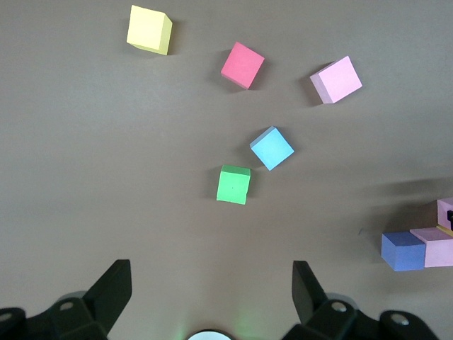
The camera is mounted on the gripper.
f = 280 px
**Question:** How wide is the pink block seen at (243, 64), so I know how far to open the claw? Measure in cm.
**Answer:** About 5.9 cm.

**Question:** Grasp planning: width of the light blue block seen at (271, 148)? Measure in cm.
**Answer:** About 5.9 cm.

**Question:** Can you tell how far the pink block seen at (243, 64) is from the camera? Measure in cm.
**Answer:** About 49.6 cm.

